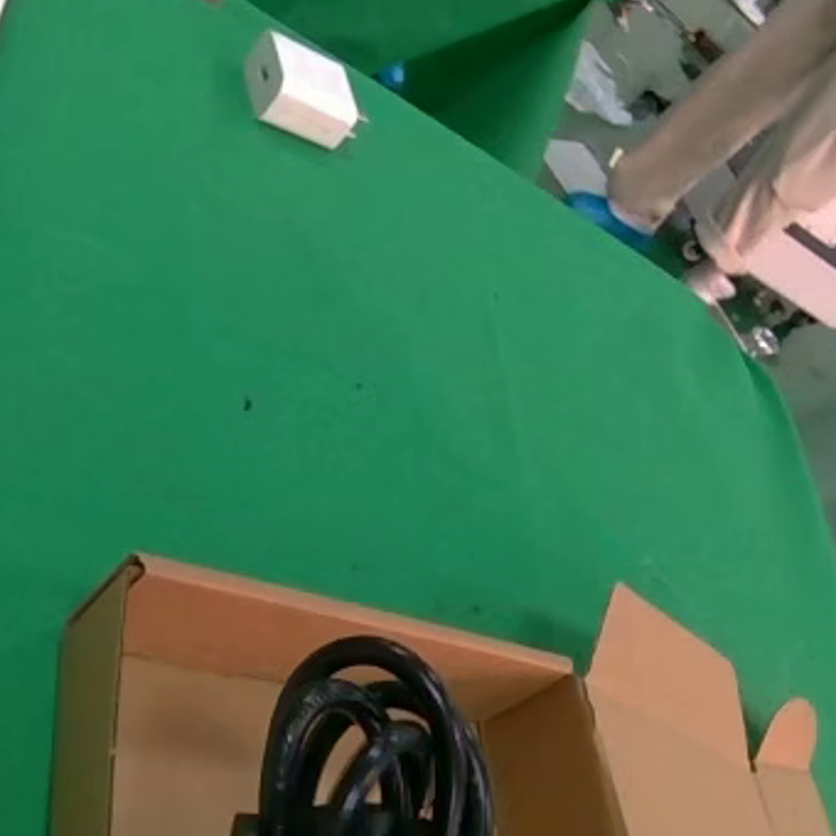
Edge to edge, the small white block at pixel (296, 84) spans 2.6 in.
